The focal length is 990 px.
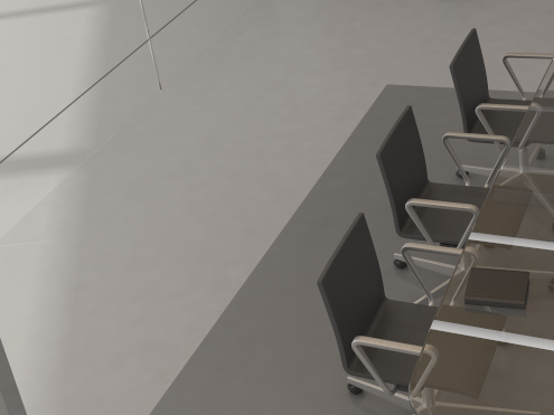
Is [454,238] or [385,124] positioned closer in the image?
[454,238]

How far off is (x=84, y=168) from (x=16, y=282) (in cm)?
112

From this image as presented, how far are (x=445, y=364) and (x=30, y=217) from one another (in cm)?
314

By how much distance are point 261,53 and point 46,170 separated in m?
2.01

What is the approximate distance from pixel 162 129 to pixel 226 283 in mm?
1762

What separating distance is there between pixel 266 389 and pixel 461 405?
1346 mm

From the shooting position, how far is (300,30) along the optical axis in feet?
23.7

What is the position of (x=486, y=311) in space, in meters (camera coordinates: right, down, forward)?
(0.65, 0.32, 3.20)

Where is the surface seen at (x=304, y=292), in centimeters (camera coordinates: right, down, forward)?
(12, 38, 460)

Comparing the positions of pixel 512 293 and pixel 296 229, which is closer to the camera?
pixel 512 293

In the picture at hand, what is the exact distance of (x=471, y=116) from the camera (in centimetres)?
475

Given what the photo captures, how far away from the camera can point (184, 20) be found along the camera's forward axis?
6.87 metres

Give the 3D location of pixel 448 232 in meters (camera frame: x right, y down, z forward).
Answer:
(0.69, 0.10, 4.10)

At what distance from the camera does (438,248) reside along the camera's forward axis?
3.65 m

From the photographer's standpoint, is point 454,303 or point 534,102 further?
point 534,102

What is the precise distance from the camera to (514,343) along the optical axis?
307 cm

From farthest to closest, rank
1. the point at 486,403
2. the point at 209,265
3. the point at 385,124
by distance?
the point at 385,124
the point at 209,265
the point at 486,403

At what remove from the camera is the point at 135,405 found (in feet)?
13.5

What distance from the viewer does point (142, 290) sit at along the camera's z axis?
479cm

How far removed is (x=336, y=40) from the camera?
6972 mm

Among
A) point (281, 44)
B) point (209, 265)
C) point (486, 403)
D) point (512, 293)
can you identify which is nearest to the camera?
point (486, 403)

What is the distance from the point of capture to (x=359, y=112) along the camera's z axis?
6.01 metres

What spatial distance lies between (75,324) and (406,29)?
136 inches
